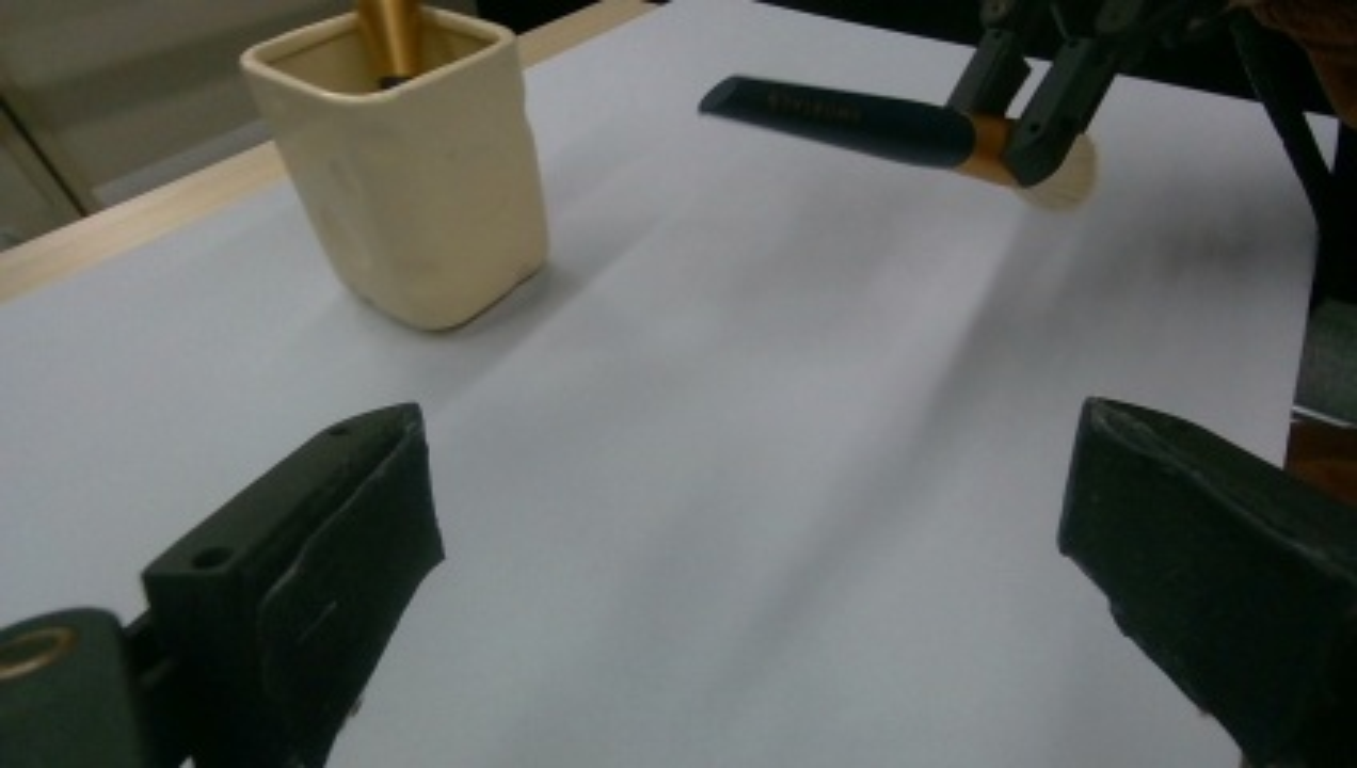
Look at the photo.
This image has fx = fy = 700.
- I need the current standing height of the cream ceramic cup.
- 108 millimetres.
